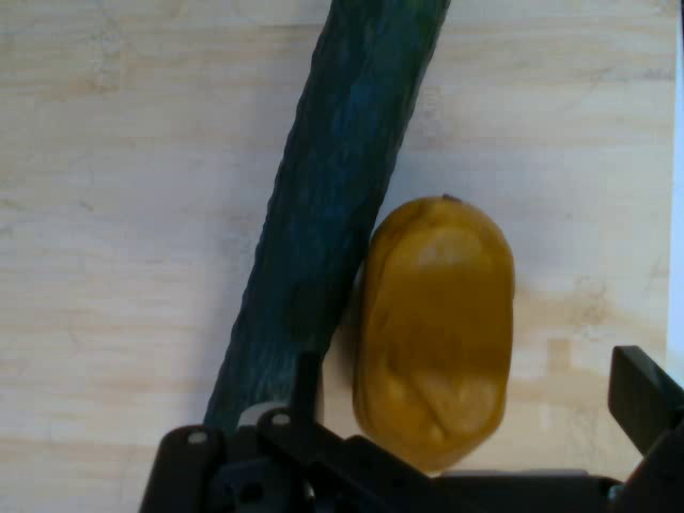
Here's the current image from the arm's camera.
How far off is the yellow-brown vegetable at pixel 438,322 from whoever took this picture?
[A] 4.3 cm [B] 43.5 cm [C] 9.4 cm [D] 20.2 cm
[D]
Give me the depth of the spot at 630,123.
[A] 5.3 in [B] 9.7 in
[B]
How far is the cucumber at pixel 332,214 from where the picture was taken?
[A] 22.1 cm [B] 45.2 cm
[A]
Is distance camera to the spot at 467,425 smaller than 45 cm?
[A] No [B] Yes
[B]
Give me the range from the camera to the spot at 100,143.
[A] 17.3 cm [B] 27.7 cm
[B]
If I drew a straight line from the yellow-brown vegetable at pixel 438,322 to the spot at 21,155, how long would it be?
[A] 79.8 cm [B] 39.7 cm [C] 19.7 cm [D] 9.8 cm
[C]
